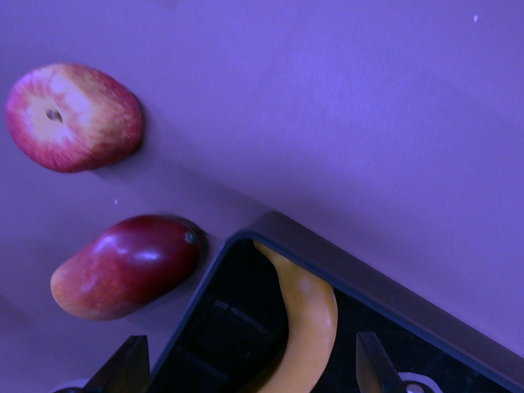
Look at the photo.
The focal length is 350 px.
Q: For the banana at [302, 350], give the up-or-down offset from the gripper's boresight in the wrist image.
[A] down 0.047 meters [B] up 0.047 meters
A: A
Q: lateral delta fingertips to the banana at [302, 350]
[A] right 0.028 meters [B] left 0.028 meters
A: A
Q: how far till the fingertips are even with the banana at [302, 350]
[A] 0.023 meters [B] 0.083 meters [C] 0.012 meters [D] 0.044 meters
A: B
